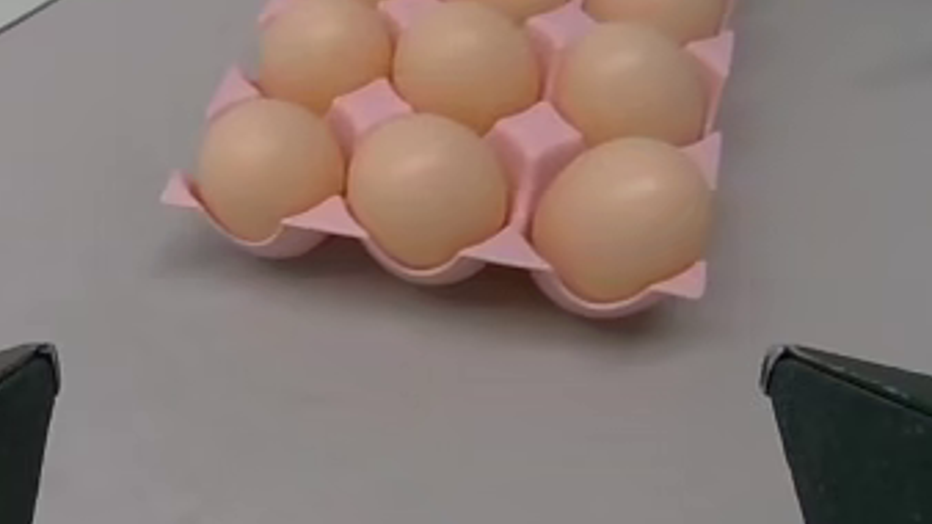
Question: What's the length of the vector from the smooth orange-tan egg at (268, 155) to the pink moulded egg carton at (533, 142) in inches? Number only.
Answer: 2.7

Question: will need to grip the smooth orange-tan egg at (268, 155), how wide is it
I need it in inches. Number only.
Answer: 1.4

